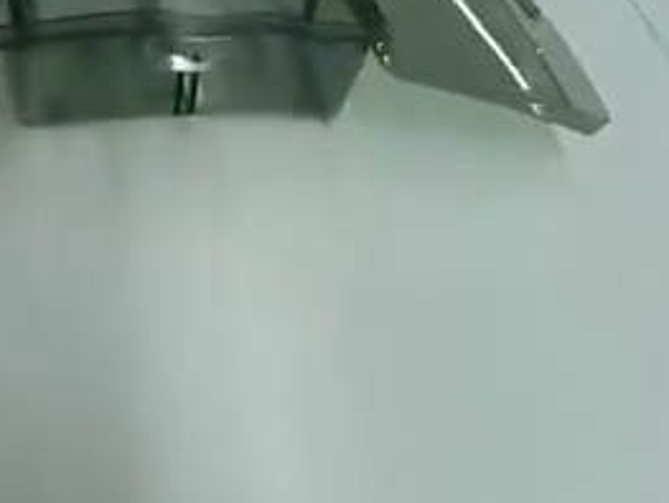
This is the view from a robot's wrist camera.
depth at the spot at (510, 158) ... 22.4 centimeters
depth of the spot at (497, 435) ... 16.1 centimeters
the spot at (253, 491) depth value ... 12.8 centimeters
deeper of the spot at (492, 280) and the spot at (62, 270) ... the spot at (492, 280)
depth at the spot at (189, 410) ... 13.3 centimeters
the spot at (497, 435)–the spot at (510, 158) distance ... 11.8 centimeters
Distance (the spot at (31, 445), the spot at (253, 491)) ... 6.0 centimeters
